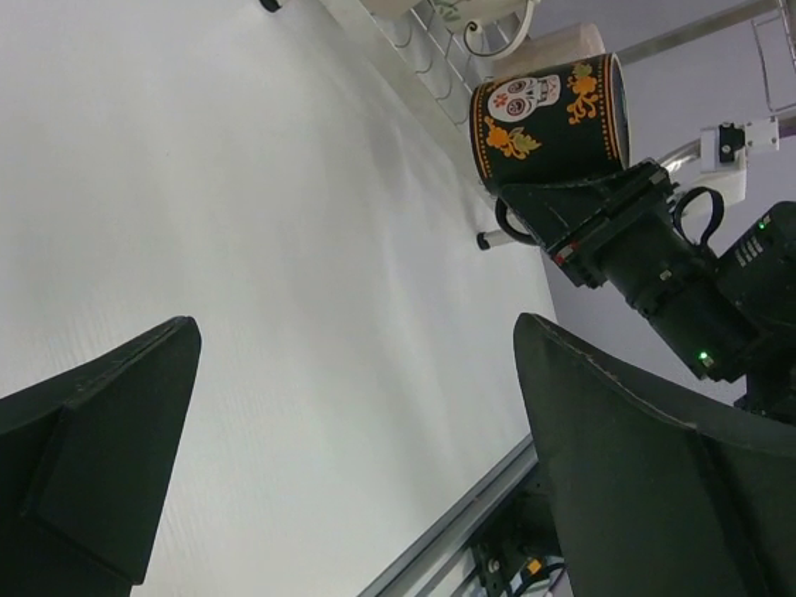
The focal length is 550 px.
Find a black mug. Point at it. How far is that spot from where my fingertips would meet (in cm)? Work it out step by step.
Where the fingertips would meet: at (354, 329), depth ~ 14.9 cm
Black mug: at (549, 123), depth ~ 42.5 cm
Forward = object depth - fingertip depth = 42.5 - 14.9 = 27.6 cm
Right of the fingertips ~ 15.2 cm
Down from the fingertips ~ -12.3 cm
Straight-line distance = sqrt(forward**2 + right**2 + down**2) = sqrt(27.6**2 + 15.2**2 + (-12.3)**2) = 33.8 cm
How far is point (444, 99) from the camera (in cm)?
59.8
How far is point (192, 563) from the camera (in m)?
0.346
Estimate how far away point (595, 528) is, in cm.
9.8
